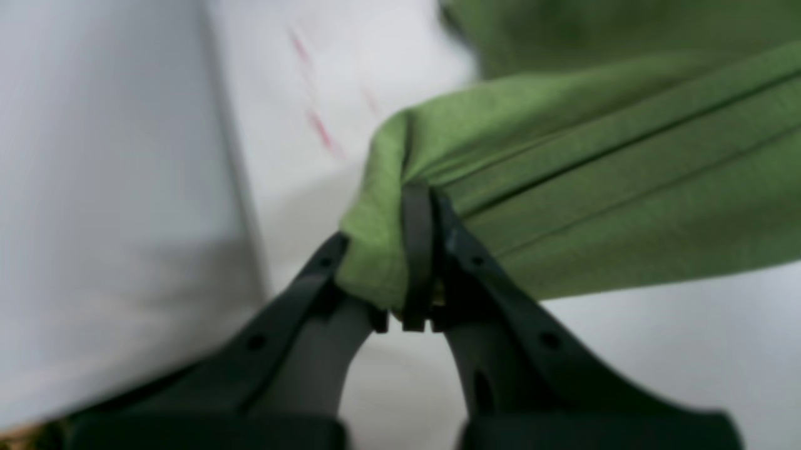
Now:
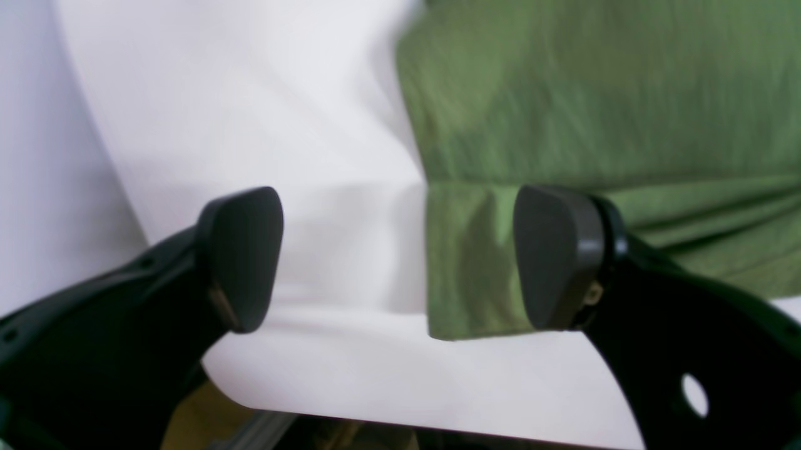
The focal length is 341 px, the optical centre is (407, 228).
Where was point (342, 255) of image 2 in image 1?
[433, 357]
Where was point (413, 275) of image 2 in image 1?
hidden
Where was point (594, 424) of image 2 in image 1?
out of view
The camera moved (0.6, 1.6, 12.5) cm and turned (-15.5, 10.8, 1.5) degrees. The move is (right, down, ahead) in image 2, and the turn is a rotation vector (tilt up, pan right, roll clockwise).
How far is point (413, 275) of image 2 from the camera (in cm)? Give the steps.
Match in image 1: hidden, so can't triangulate
Estimated depth ~ 21.9 cm
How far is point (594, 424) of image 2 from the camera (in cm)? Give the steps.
Match in image 1: out of view, so can't triangulate
Estimated depth ~ 19.7 cm
